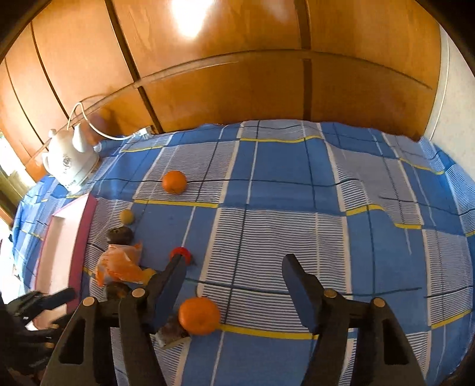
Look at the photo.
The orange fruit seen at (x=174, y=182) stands 0.031 metres high.
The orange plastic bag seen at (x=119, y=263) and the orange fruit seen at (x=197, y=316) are 0.111 metres apart.
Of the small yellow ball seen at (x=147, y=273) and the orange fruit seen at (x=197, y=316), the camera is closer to the orange fruit.
